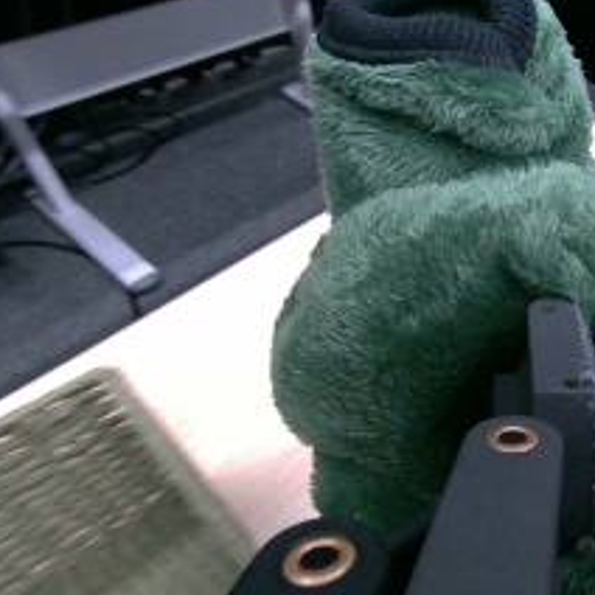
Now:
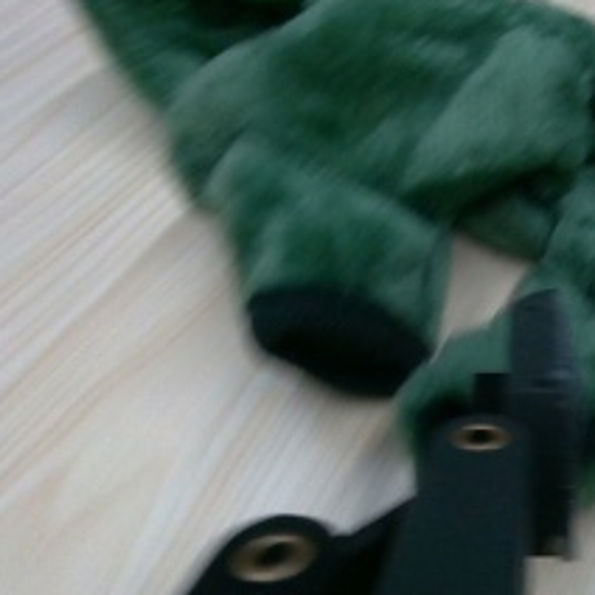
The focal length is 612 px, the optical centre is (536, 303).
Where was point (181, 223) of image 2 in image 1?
hidden
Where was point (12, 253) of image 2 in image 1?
hidden
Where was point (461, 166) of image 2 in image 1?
out of view
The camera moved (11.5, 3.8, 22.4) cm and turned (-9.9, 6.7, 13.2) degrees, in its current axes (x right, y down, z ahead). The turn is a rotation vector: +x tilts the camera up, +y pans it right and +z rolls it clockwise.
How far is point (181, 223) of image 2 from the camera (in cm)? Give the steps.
Match in image 1: hidden, so can't triangulate
Depth: about 20.3 cm
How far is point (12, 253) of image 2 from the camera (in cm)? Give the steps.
Match in image 1: hidden, so can't triangulate
Depth: about 19.4 cm
